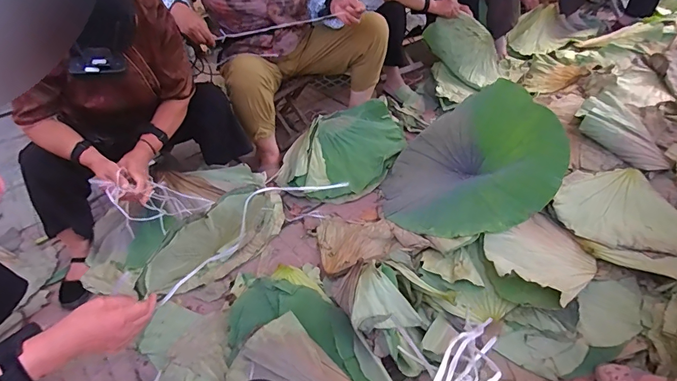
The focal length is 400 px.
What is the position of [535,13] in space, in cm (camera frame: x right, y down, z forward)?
(110.5, -99.2, 224.4)

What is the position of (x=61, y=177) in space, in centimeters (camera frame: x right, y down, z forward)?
(-78.1, -3.7, 112.6)

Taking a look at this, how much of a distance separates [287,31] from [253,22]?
0.124 meters

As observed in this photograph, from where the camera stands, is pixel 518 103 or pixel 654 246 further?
pixel 518 103

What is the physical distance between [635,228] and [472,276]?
59.5cm

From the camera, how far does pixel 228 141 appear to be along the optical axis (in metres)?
1.367

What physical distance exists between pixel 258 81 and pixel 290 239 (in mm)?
520

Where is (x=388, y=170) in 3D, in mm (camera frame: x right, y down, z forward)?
(190, -77, 1512)

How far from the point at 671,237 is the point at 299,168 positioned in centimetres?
117.2

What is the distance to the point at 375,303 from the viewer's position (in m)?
0.914

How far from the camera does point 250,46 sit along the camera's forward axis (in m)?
1.461

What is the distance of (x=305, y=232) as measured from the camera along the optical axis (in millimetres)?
1327

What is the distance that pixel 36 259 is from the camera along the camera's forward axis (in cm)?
131.7

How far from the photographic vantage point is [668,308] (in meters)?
0.980

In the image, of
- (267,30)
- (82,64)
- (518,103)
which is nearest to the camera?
(82,64)

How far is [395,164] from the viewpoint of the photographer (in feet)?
4.964

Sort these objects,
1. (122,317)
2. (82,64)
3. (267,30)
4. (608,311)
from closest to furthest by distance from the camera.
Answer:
1. (122,317)
2. (82,64)
3. (608,311)
4. (267,30)

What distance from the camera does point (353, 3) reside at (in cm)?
134.1

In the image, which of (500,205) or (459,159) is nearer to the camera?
(500,205)

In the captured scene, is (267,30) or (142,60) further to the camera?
(267,30)

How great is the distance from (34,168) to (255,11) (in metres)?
0.843

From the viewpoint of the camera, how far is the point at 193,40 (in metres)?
1.338

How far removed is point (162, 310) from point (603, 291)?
3.955 ft
